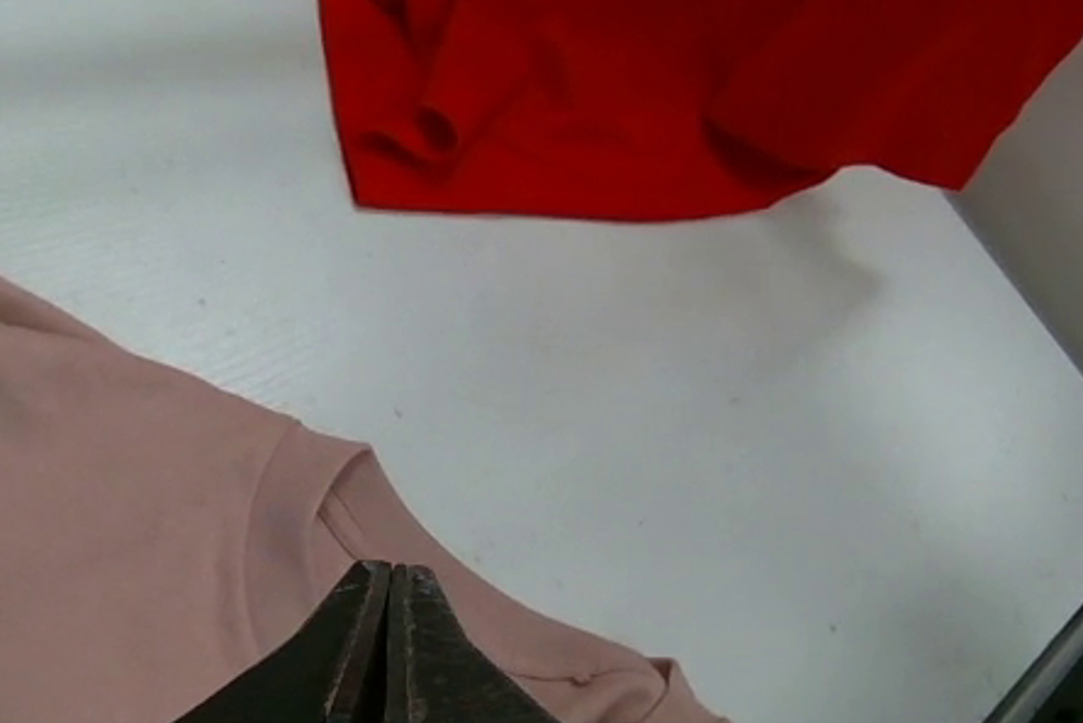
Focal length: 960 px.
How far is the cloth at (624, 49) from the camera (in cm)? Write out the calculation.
Real size ≈ 33.1 cm
Edges: (327, 49), (1069, 49)
Size in the image = 1069 − 327 = 742 px
Depth = focal length × real size ÷ size in the image = 960 × 33.1 ÷ 742 = 42.8 cm
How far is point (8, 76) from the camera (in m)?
0.354
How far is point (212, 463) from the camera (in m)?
0.306
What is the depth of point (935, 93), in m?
0.450
